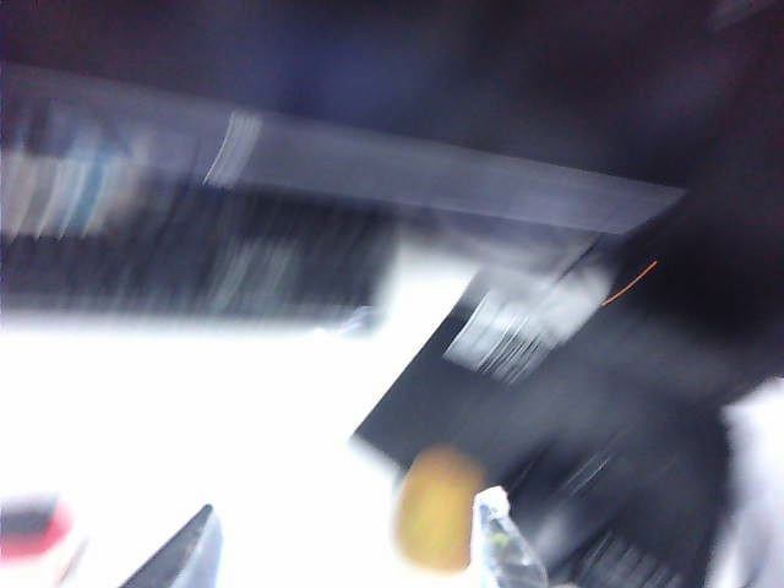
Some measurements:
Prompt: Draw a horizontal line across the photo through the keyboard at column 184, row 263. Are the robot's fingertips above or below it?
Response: below

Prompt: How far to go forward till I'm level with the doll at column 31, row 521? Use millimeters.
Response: ~125 millimeters

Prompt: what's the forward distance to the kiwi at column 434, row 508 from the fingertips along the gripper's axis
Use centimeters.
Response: ~14 centimeters

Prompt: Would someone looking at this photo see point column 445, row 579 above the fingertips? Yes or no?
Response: no

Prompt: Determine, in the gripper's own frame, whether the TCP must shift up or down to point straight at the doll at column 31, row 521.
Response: down

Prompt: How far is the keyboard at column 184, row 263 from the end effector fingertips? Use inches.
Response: ~16 inches

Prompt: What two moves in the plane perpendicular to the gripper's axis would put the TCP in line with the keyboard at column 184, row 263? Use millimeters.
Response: left 173 millimeters; down 136 millimeters

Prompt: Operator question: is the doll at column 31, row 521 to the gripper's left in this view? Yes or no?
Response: yes

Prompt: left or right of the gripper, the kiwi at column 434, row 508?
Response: right

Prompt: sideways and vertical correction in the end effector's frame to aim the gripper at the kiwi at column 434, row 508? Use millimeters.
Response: right 26 millimeters; down 188 millimeters

